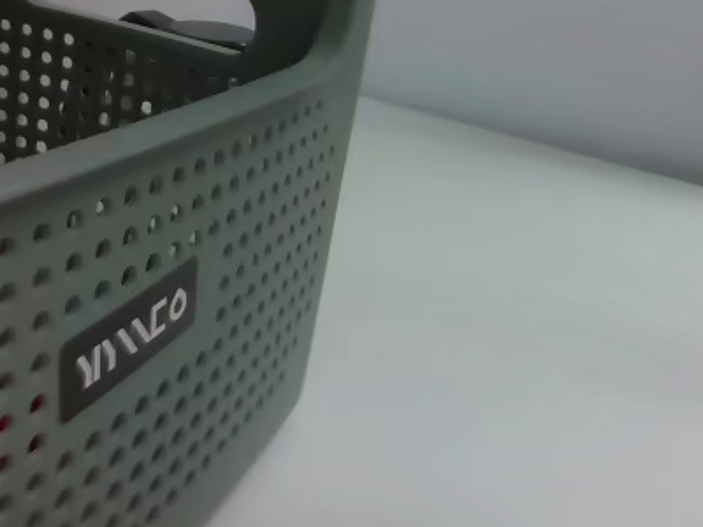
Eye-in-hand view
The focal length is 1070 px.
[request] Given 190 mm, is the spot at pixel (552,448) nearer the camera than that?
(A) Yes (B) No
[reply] B
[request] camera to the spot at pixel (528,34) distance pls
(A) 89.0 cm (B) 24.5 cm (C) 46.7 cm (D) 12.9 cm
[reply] A
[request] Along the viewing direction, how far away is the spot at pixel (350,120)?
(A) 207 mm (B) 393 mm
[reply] B
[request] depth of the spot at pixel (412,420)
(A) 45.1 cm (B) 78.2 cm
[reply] A
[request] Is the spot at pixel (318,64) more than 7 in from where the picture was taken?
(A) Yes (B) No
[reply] A
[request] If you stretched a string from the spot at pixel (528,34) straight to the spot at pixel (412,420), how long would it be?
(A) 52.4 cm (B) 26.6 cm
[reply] A
